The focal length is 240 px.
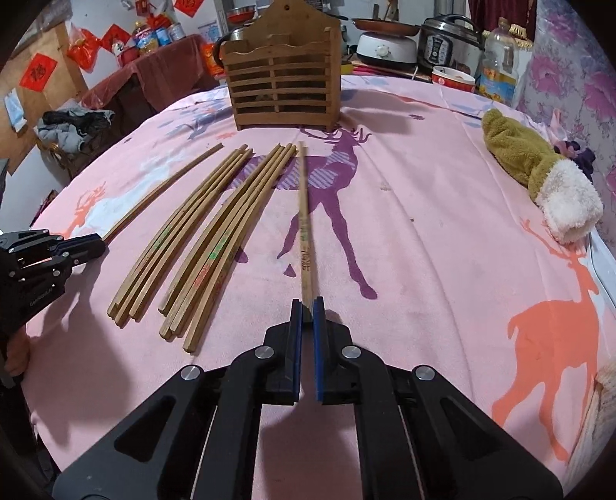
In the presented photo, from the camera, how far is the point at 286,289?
0.14 metres

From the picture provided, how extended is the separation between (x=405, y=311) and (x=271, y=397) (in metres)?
0.09

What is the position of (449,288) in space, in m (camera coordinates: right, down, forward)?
(0.086, 0.026, 0.126)

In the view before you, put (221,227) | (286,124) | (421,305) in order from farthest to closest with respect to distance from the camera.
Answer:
(286,124) → (221,227) → (421,305)

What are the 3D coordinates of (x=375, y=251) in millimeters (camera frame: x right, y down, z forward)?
(43, 3, 148)

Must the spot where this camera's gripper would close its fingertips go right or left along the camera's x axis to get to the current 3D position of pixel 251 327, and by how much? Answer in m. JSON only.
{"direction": "left", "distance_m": 0.033}

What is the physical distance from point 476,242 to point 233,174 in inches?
8.77

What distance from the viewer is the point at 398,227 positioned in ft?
0.52

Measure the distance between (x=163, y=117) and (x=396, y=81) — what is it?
1.859 ft

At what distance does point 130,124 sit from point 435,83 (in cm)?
255.9

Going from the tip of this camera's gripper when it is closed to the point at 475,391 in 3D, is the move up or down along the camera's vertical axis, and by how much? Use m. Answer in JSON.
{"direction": "down", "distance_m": 0.041}

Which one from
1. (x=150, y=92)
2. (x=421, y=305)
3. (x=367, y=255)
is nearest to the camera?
(x=421, y=305)

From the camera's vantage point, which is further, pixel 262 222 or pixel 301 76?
pixel 301 76

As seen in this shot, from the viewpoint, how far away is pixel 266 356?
7.6cm

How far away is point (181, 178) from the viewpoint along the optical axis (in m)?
0.23

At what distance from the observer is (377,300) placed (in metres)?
0.13

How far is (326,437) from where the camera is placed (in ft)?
0.27

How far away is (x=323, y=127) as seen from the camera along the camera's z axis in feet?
0.92

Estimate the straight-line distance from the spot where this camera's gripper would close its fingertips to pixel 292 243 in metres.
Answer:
0.05

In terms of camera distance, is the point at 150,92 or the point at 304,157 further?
the point at 150,92

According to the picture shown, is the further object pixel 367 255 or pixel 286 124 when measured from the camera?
pixel 286 124

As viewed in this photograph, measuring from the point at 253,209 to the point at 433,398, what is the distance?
16.4 cm

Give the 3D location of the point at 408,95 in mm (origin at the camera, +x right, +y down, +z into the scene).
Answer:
(193, -289, 359)

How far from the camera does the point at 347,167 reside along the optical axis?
208mm

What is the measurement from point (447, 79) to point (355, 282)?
0.58 m

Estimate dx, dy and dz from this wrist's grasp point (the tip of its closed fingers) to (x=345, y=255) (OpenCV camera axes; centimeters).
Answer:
(2.2, -3.0, 1.9)

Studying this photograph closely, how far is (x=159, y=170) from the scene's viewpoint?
250mm
